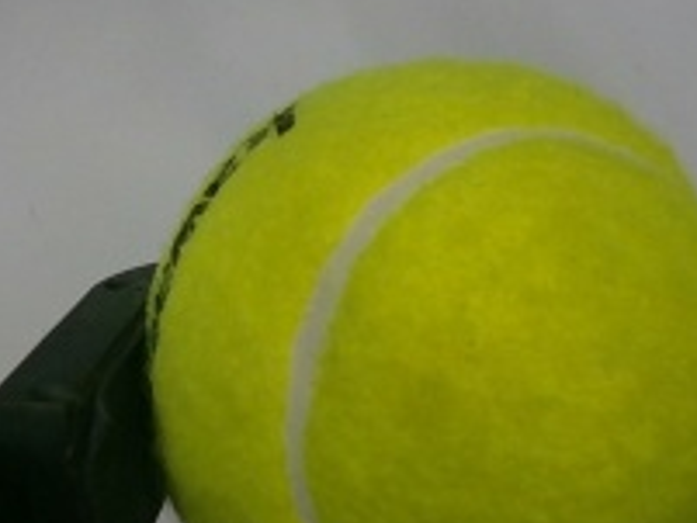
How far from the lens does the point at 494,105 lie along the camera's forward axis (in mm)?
70

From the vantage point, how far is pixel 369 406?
0.199ft

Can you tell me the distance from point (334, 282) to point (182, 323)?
0.69 inches

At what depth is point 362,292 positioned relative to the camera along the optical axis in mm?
61

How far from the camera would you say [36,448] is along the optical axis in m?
0.067

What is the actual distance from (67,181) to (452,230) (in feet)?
0.563

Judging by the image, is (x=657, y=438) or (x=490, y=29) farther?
(x=490, y=29)

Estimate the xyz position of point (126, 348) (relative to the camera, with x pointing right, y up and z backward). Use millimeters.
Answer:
(-23, -9, -78)

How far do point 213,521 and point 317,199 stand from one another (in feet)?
0.103

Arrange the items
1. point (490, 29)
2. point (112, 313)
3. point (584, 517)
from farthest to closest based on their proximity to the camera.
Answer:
1. point (490, 29)
2. point (112, 313)
3. point (584, 517)

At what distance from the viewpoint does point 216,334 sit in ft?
0.220

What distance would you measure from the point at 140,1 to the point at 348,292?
18.9 cm

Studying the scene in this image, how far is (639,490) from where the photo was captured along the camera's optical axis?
61mm

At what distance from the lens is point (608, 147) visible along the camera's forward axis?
7.0 cm

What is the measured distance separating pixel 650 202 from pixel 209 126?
164 millimetres

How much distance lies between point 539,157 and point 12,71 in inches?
7.59

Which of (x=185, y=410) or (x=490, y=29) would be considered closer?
(x=185, y=410)

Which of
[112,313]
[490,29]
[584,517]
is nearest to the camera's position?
[584,517]

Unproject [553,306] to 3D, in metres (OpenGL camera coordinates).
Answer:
(0.017, -0.004, -0.060)

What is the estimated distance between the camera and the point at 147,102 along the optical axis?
21.5cm

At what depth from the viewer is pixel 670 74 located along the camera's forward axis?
0.733ft

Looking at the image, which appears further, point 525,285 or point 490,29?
point 490,29

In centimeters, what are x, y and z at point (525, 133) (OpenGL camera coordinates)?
(1.6, 1.1, -6.7)
